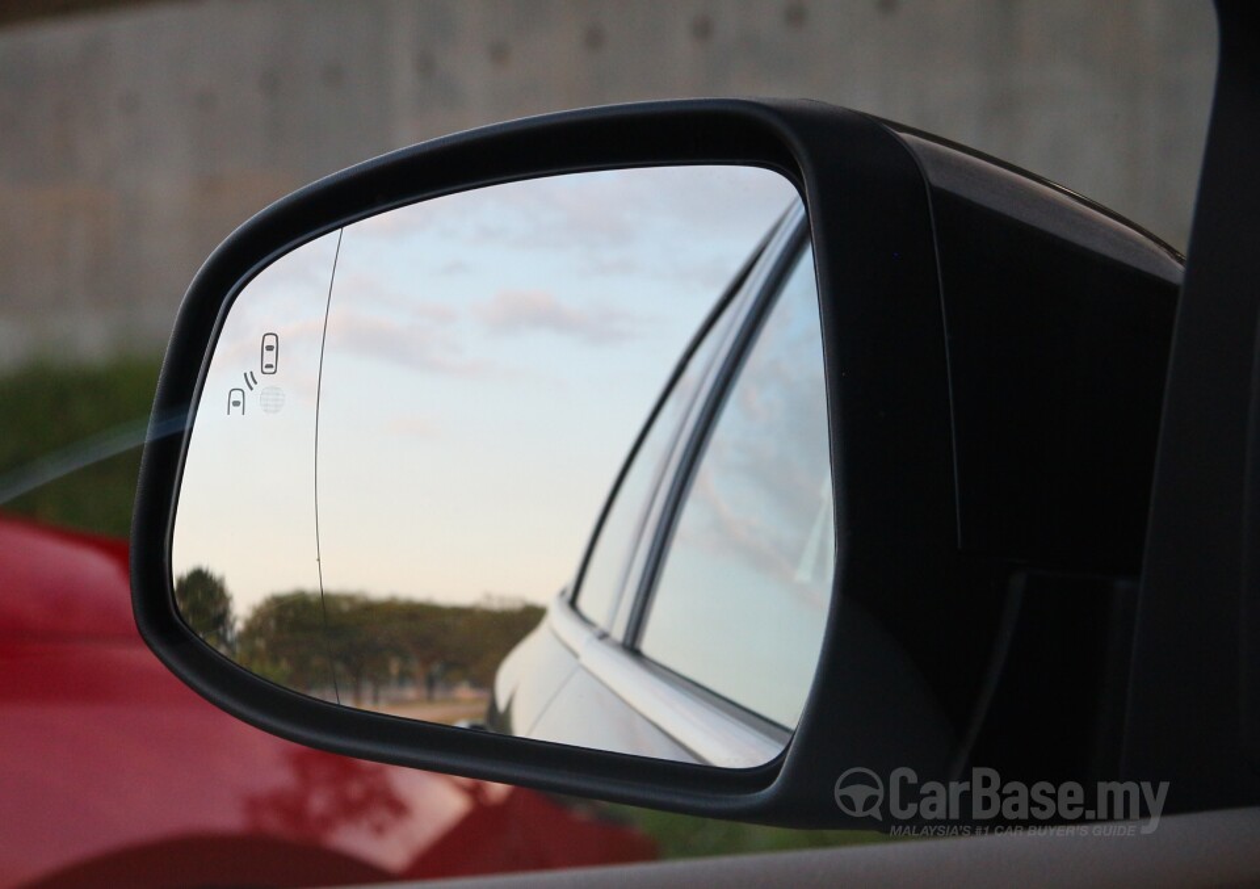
Of the two, the black mirror housing and the mirror glass located at (508, 461), the one nearest the camera is the black mirror housing.
In this photo, of the spot at pixel (316, 356) and the spot at pixel (1239, 328), the one closer to the camera is the spot at pixel (1239, 328).
distance from the spot at pixel (316, 356) to the mirror glass located at (508, 461) is roughly 3.0 inches
